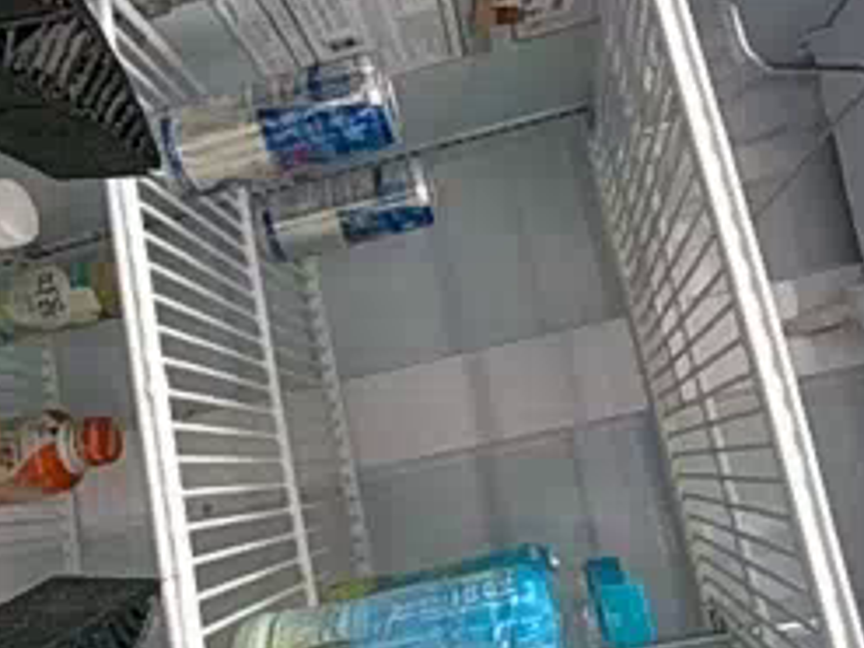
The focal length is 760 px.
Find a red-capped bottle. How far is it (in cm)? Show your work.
Location: (50, 446)
Edge pixels: (22, 417), (41, 499)
Size in pixels = √((41 - 22)² + (499 - 417)²) = 84 px
Physical size ≈ 6.5 cm
Depth = focal length × physical size / size in pixels = 760 × 6.5 / 84 = 58.8 cm
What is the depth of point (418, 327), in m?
0.709
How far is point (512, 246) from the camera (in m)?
0.705
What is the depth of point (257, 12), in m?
0.471
